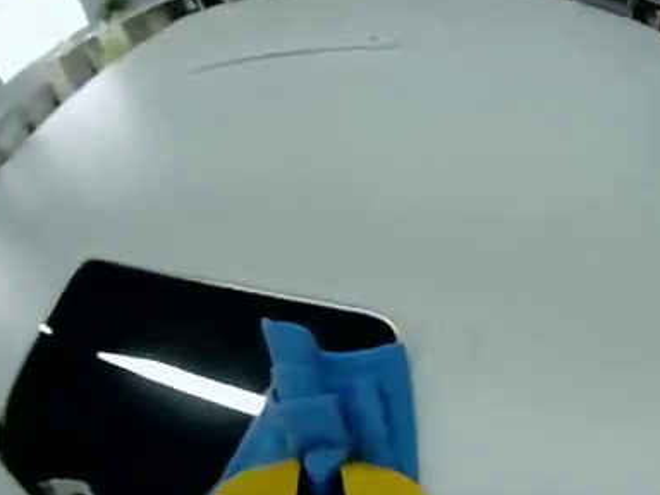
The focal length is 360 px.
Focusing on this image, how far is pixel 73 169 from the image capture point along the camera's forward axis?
350 millimetres

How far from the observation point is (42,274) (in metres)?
0.24

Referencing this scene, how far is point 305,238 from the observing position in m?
0.20

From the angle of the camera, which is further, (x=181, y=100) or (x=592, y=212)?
(x=181, y=100)

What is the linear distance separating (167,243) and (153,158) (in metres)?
0.13

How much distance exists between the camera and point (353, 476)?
0.284ft

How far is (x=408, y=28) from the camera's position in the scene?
419mm

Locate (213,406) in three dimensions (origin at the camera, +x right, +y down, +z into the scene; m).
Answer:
(-0.051, 0.069, 0.141)

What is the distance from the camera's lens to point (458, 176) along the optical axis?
21.5 centimetres

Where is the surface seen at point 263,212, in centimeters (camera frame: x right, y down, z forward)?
(-4.0, -2.2, 22.1)

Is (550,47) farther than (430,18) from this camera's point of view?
No

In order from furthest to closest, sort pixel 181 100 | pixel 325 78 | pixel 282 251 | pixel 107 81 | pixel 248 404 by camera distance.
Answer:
pixel 107 81 → pixel 181 100 → pixel 325 78 → pixel 282 251 → pixel 248 404

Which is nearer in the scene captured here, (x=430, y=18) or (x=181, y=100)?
(x=181, y=100)

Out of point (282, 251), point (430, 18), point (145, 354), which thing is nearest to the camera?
point (145, 354)

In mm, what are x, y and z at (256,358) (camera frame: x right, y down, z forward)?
(-32, 49, 154)

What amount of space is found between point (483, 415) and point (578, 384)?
49 millimetres

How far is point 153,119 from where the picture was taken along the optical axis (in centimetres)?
36.6

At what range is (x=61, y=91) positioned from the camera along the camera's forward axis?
3.23m

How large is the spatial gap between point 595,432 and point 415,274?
4.59 inches

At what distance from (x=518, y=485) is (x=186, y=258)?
210 millimetres

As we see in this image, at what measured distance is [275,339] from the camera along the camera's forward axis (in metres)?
0.13
